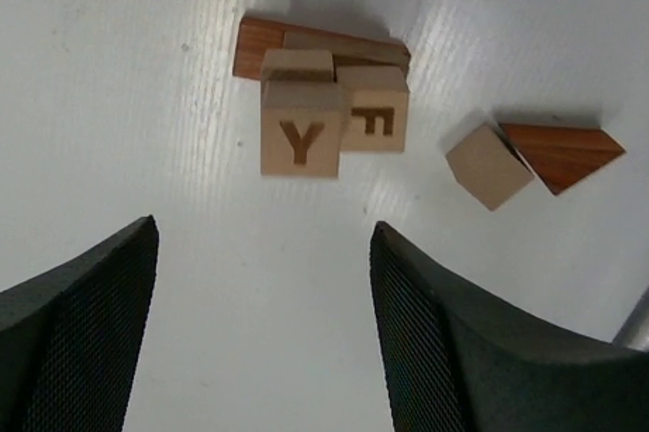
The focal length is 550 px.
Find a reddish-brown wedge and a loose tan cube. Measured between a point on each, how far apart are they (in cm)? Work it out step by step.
Reddish-brown wedge: pixel (559, 152), depth: about 28.7 cm
Loose tan cube: pixel (487, 165), depth: about 29.3 cm
Difference in the image plane: about 3.7 cm
Depth difference = 29.3 - 28.7 = 0.6 cm
Straight-line distance = sqrt(difference in the image plane^2 + depth difference^2) = sqrt(3.7^2 + 0.6^2) = 3.7 cm
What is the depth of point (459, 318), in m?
0.08
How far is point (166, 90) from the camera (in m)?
0.31
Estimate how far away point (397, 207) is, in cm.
34.2
